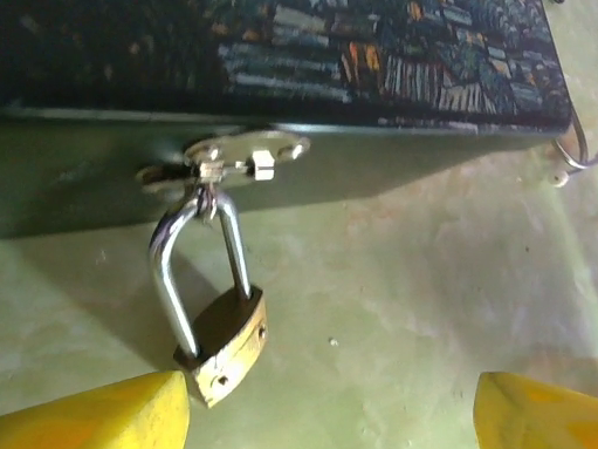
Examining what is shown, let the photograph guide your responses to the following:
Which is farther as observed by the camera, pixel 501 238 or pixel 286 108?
pixel 501 238

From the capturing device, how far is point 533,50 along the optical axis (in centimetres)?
13.4

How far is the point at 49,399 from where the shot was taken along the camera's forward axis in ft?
0.392

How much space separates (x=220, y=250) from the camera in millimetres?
156

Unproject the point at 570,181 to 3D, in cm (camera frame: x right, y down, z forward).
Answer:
(20.6, -3.3, 33.6)

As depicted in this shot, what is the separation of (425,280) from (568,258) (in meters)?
0.157

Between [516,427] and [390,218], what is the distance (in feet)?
0.457

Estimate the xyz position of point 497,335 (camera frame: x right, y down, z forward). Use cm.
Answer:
(10.6, 5.9, 23.9)

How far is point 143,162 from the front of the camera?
0.251ft

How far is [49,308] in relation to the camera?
0.124 metres

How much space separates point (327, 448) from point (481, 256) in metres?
0.136

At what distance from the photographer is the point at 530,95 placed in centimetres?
12.7

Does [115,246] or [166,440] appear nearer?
[166,440]

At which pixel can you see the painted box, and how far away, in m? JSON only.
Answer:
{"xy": [302, 35], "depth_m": 0.078}

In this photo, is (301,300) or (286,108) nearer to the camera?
(286,108)

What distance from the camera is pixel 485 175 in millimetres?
265

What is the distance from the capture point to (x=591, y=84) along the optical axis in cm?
41.2

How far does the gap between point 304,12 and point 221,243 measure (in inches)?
3.64
